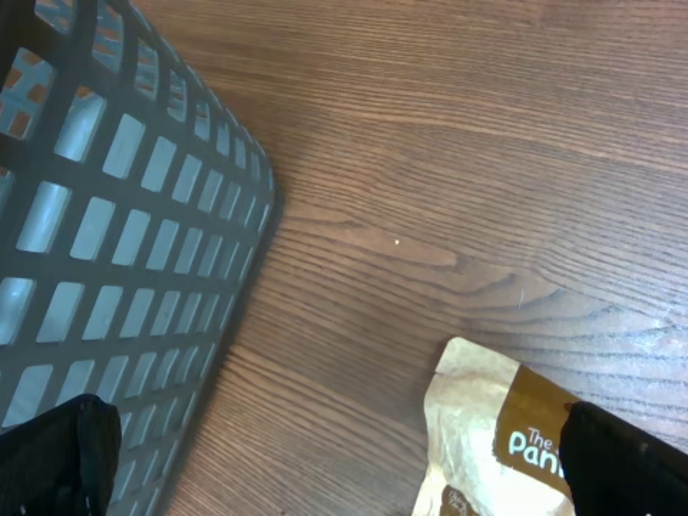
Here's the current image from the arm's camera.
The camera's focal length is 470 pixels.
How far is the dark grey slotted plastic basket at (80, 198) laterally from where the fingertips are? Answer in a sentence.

The off-center distance of the dark grey slotted plastic basket at (80, 198) from the gripper centerline is 9.6 cm to the left.

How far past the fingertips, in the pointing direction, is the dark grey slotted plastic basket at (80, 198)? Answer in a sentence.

Along where the gripper points, the separation between its tips and the dark grey slotted plastic basket at (80, 198) is 9.7 cm.

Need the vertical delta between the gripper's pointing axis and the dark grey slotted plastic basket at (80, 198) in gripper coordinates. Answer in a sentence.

The gripper's vertical error to the dark grey slotted plastic basket at (80, 198), expressed in its own frame, is 1.5 cm up.

